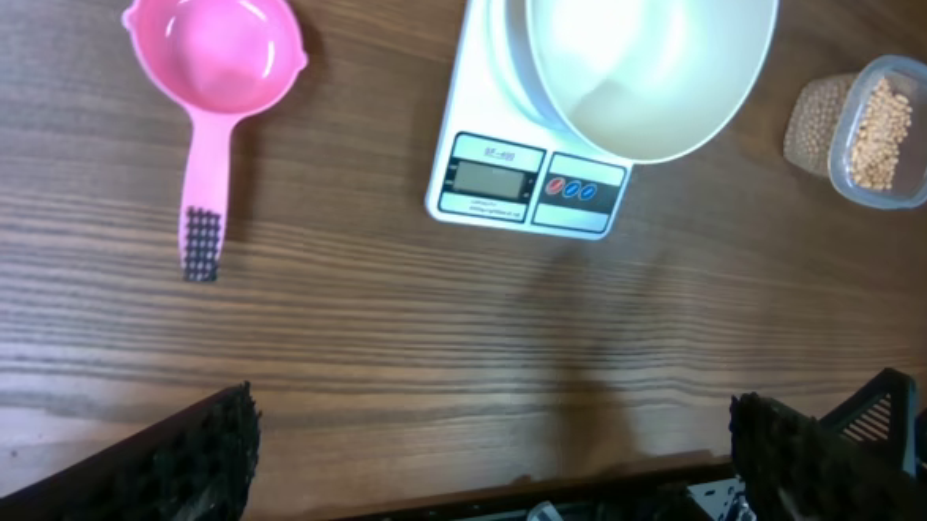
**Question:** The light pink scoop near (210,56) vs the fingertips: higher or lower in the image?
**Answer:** higher

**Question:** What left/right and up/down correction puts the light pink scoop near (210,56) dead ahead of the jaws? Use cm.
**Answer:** left 16; up 4

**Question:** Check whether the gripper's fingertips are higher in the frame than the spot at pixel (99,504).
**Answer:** yes

